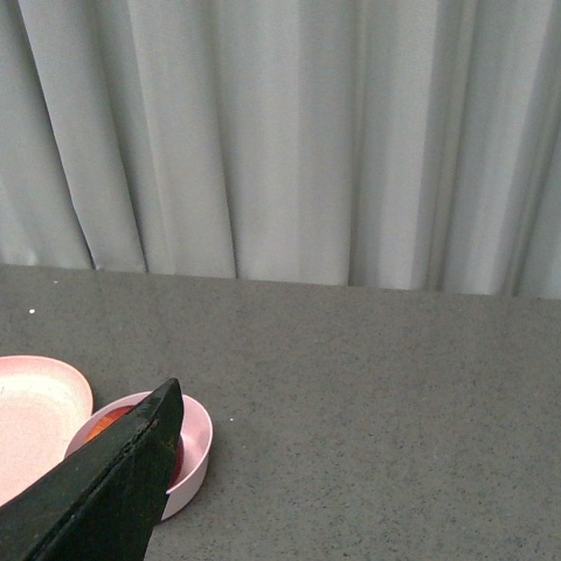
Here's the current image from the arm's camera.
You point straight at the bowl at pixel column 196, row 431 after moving 13 cm to the left and 26 cm down.
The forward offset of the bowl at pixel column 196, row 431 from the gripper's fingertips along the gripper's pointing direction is 23 cm.
